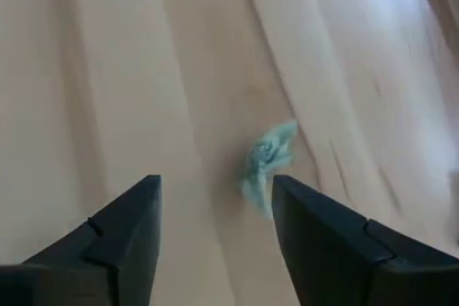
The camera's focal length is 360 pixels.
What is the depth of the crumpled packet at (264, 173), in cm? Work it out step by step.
Real size: about 4.2 cm
Edges: (253, 204), (282, 124)
Apparent size = sqrt((282 - 253)^2 + (204 - 124)^2) = 85 px
Distance from the camera = focal length * real size / apparent size = 360 * 4.2 / 85 = 17.8 cm
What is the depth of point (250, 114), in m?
0.180
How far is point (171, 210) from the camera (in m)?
0.162
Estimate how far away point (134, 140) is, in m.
0.167
